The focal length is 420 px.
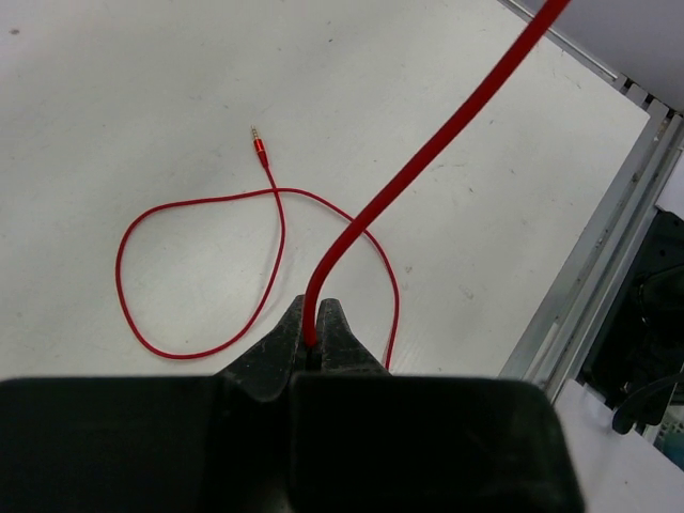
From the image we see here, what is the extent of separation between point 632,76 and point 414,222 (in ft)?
1.19

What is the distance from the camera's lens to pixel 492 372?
0.33 metres

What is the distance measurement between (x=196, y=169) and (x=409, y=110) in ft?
0.67

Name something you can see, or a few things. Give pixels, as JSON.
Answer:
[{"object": "cable", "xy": [428, 160]}]

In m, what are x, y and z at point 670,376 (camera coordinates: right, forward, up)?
(0.279, 0.344, -0.096)

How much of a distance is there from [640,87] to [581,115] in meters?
0.13

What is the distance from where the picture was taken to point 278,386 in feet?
0.24

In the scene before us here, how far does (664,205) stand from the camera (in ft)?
1.35

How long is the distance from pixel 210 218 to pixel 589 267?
342 mm

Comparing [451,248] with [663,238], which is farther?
[663,238]

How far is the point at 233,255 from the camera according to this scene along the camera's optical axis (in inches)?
12.53

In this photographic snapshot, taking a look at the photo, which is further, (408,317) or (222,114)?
(222,114)

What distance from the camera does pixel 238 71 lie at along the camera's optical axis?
0.37 m

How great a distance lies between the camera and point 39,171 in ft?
1.02

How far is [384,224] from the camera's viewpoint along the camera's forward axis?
13.80 inches

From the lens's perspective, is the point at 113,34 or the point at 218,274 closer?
the point at 218,274

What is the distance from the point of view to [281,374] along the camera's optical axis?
0.265 feet

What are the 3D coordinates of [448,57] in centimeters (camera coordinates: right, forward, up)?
(11.6, 42.4, 20.7)
